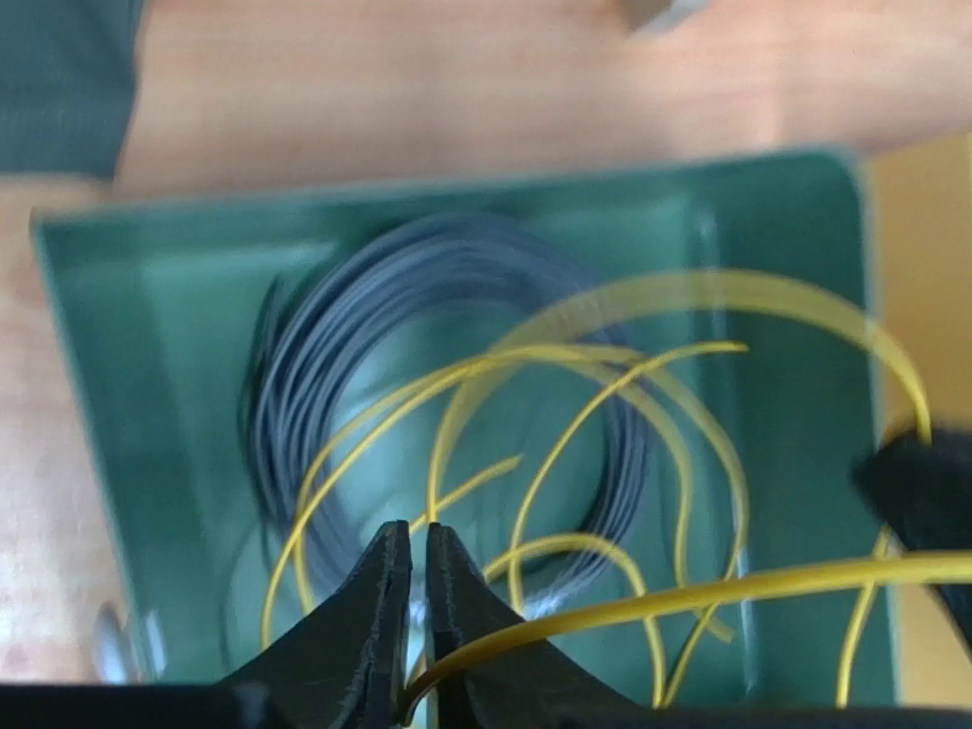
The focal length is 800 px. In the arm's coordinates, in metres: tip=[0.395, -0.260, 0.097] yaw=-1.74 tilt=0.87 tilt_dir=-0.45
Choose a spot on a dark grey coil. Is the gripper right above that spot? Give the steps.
Dark grey coil: at (325, 346)
Where the gripper would land: (334, 501)
Offset right in the image: about -0.003 m
Offset up in the image: about 0.042 m
Image right, in the arm's axes = (cos(yaw), sin(yaw)) = (cos(-1.74), sin(-1.74)) = (-0.168, -0.986)
Image up, in the arm's axes = (-sin(yaw), cos(yaw)) = (0.986, -0.168)
Move = offset right * image right + offset up * image up = -0.003 * (-0.168, -0.986) + 0.042 * (0.986, -0.168) = (0.042, -0.004) m
Target = tip + move = (0.395, -0.260) + (0.042, -0.004) = (0.437, -0.264) m
Distance to move = sqrt(0.042^2 + (-0.004)^2) = 0.042 m
Lined up (within 0.02 m)? 0.042 >= 0.02, so no
